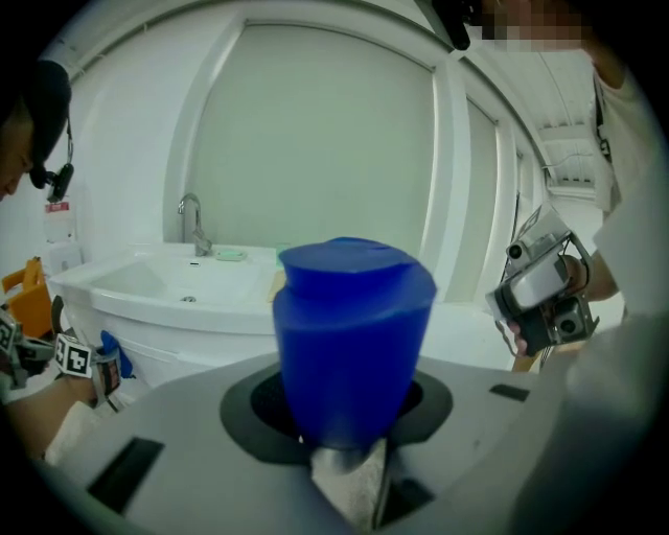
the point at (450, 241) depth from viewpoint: 951 millimeters.
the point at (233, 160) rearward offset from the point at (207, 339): 396 millimeters.
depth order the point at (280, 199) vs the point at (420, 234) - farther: The point at (420, 234).
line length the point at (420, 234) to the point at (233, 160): 1285 millimeters.
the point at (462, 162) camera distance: 811 millimeters.
